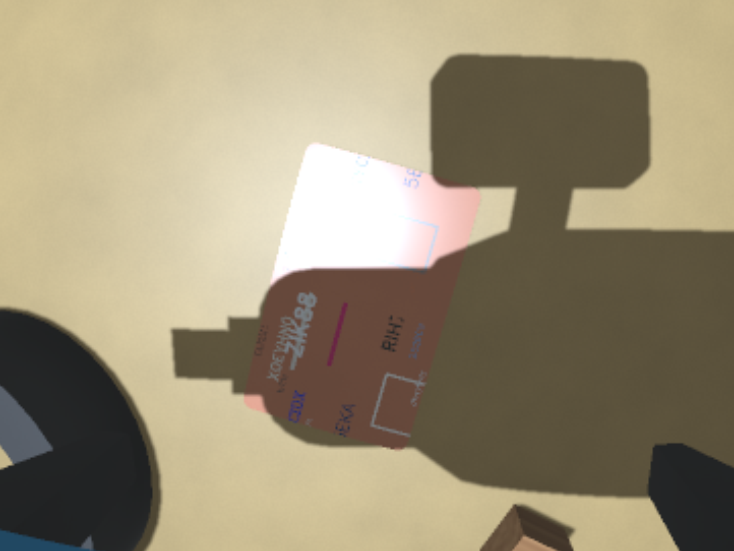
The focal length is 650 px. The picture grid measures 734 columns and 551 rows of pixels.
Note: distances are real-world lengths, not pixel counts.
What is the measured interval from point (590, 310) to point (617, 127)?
0.188ft

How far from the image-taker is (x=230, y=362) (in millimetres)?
202

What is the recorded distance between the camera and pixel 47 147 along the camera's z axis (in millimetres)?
196

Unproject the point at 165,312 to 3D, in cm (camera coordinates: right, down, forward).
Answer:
(-6.5, 1.2, 20.1)

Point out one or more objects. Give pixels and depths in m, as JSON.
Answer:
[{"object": "cube", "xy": [527, 549], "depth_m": 0.182}, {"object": "card", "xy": [358, 295], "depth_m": 0.195}]

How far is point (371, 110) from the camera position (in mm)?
187

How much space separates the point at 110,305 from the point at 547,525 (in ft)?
0.528

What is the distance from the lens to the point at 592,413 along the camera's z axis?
196 millimetres

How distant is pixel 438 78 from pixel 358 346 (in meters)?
0.084

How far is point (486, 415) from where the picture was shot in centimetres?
19.8

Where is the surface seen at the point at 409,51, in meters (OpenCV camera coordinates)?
(0.012, -0.066, 0.184)

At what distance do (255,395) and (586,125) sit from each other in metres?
0.133

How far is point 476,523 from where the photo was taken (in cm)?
20.4

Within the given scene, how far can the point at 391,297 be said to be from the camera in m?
0.194

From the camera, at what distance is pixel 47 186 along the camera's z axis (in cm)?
19.8
